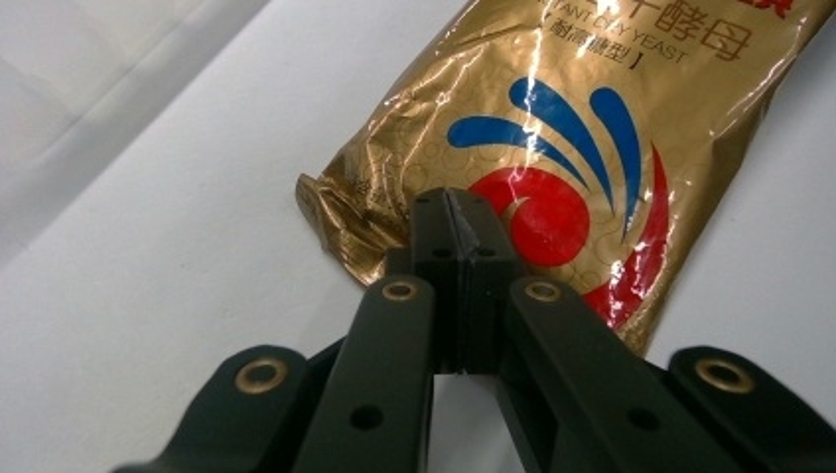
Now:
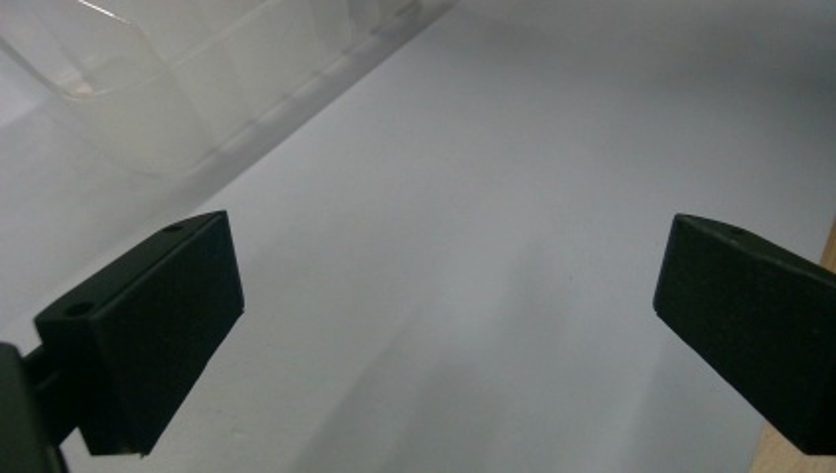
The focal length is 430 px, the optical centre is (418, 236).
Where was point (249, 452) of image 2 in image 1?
out of view
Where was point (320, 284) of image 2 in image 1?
[246, 327]
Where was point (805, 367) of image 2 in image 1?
on the gripper
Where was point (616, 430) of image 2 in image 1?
out of view
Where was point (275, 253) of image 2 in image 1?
[176, 280]
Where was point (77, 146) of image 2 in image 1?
out of view
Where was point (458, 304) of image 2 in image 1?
hidden
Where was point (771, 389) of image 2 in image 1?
on the gripper
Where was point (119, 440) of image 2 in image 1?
on the gripper
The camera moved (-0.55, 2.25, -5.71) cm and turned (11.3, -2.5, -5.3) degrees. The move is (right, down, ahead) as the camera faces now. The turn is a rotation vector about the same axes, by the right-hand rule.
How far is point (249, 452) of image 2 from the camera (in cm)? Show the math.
Same point in image 1: out of view, so can't triangulate
Depth by eye ≈ 12.9 cm
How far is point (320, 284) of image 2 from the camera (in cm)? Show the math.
Same point in image 1: (246, 327)
Lens distortion: small
With the camera's turn undone = (246, 327) rotated by (-11.3, 2.5, 5.3) degrees = (246, 401)
Disparity in y = 401 - 284 = 117 px
Pixels from centre = 401 - 236 = 165 px
Depth = (focal length * move down - pixels from centre * move ahead) / disparity = (430 * 2.25 - 165 * (-5.71)) / 117 = (967.5 - (-942.15)) / 117 = 1909.65 / 117 = 16.3 cm
